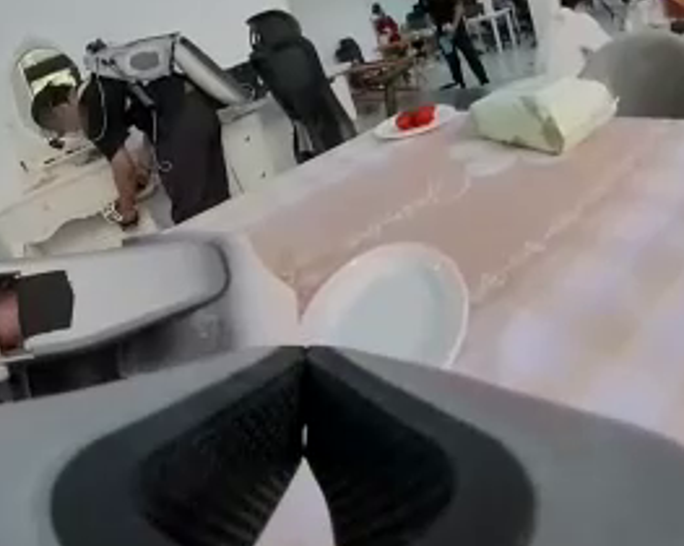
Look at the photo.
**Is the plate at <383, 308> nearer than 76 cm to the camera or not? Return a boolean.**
True

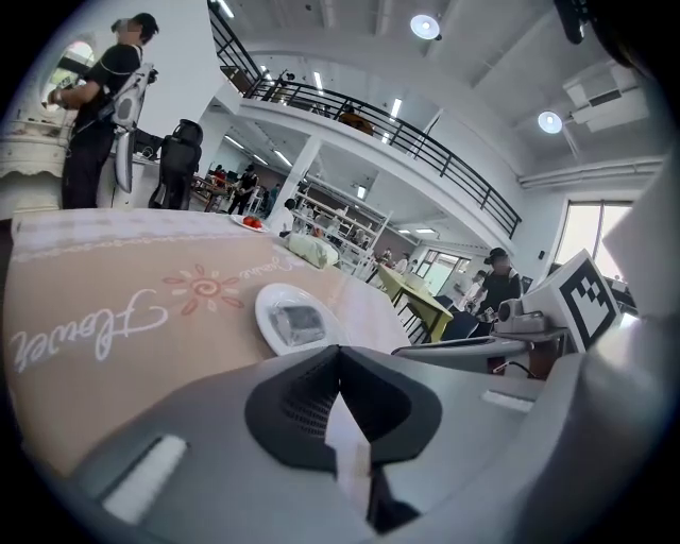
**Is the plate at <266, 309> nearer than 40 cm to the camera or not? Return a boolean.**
True

